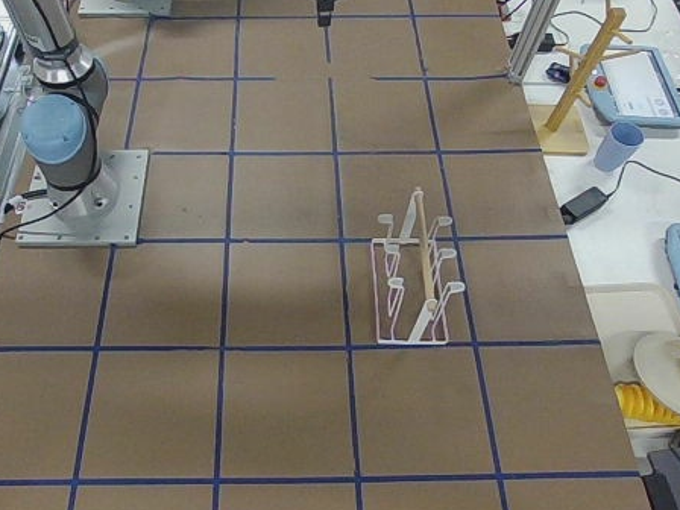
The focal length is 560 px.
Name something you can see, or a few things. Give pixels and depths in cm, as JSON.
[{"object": "cream plate", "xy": [662, 372], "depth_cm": 107.4}, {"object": "blue cup on desk", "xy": [623, 140], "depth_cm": 130.4}, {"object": "white wire cup rack", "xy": [413, 302], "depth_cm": 110.5}, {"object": "wooden mug tree stand", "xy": [566, 131], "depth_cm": 140.9}]
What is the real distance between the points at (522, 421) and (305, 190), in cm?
63.6
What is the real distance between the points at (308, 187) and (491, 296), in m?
0.452
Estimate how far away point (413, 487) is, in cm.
93.6
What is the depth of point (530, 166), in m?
1.271
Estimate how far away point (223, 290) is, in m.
1.122
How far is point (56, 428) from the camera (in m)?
0.991
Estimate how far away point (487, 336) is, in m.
1.070
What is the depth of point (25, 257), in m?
1.160
